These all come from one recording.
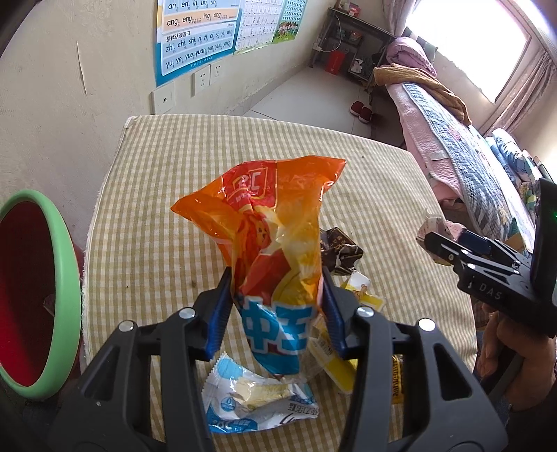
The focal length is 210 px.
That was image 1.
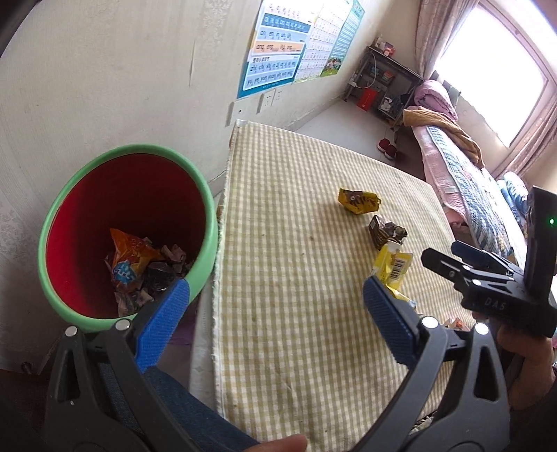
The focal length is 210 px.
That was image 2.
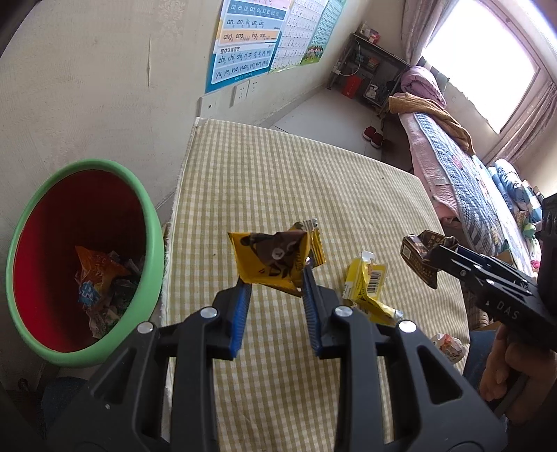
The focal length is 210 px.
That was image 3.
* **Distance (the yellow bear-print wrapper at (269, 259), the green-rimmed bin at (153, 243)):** 13.6 centimetres.
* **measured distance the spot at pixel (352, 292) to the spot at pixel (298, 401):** 13.9 centimetres.
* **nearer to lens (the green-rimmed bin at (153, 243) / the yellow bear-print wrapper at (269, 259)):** The yellow bear-print wrapper.
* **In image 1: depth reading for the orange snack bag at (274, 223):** 9.9 centimetres.
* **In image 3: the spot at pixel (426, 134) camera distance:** 78.9 centimetres.
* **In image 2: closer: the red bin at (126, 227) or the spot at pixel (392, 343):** The spot at pixel (392, 343).
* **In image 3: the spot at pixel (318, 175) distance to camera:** 35.1 centimetres.
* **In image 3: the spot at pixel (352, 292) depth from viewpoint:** 22.6 centimetres.
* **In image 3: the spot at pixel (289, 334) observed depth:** 20.1 centimetres.
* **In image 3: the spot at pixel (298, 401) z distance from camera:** 16.0 centimetres.
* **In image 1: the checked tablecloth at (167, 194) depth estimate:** 21.1 centimetres.
